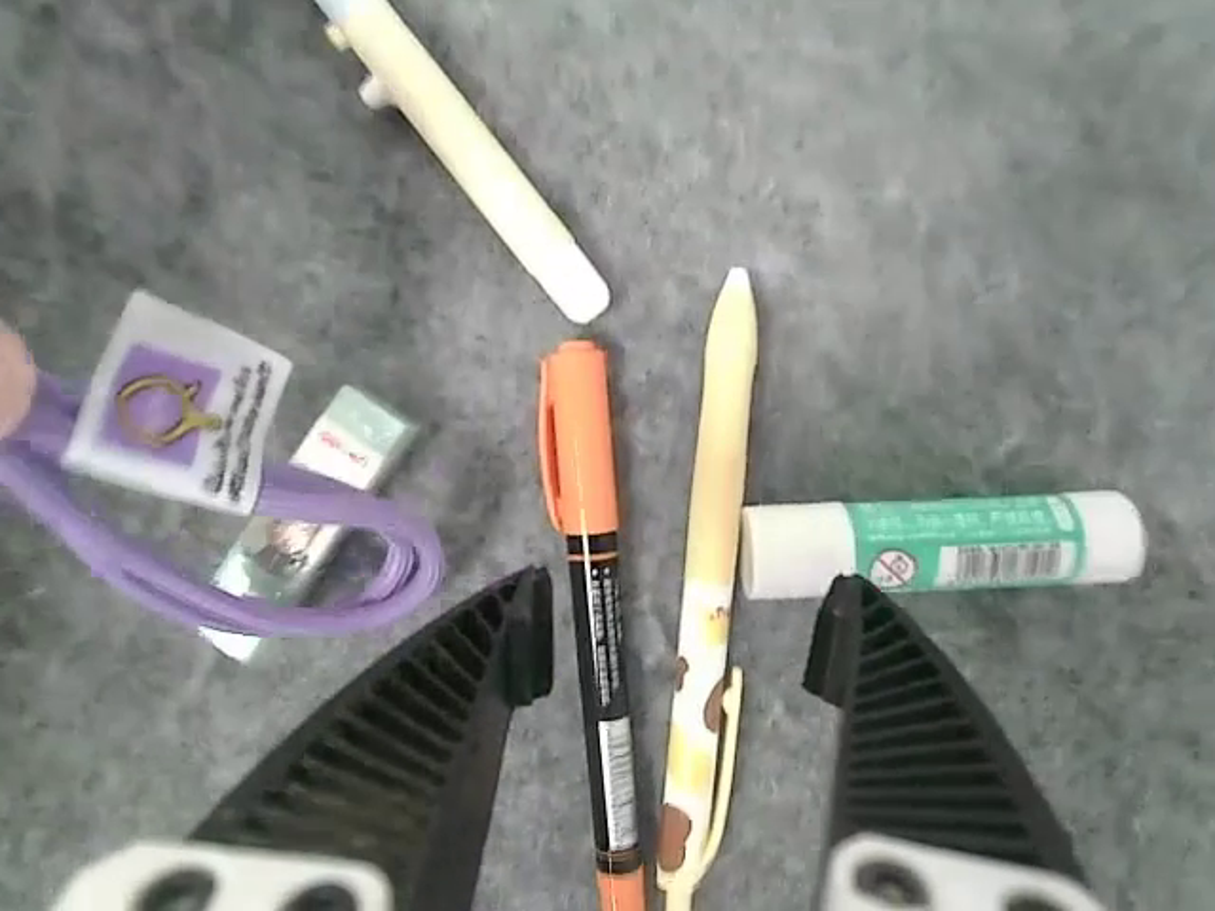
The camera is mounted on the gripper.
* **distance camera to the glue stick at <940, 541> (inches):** 7.0
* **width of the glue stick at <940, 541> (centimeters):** 1.9
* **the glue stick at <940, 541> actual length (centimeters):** 8.4
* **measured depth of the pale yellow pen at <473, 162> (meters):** 0.185
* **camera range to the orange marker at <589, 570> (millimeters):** 184
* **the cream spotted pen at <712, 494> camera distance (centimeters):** 18.5
